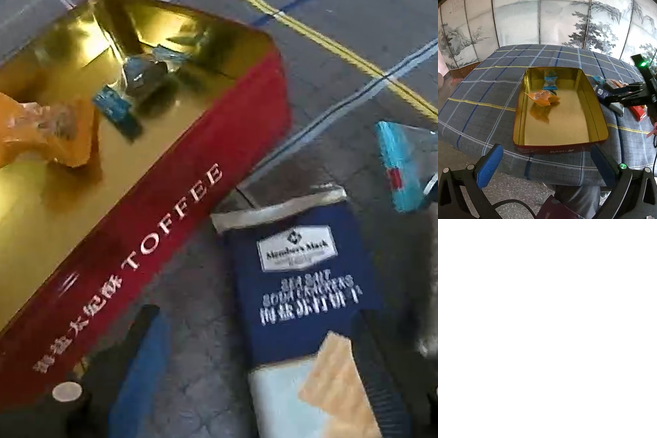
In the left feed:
Query: Depth to the teal-and-silver wrapper near (x=435, y=164), please. Roughly is fine.
Result: Somewhere near 146 mm.
Query: Depth to the spot at (x=70, y=366), please. Roughly is fine.
Result: Somewhere near 167 mm.
Query: Depth to the spot at (x=130, y=58), please. Roughly is fine.
Result: Somewhere near 238 mm.
Query: Depth to the spot at (x=56, y=35), please. Roughly is fine.
Result: Somewhere near 249 mm.
Query: Depth to the spot at (x=82, y=390), please. Roughly is fine.
Result: Somewhere near 79 mm.
Query: Depth to the spot at (x=168, y=299), please. Roughly is fine.
Result: Somewhere near 175 mm.
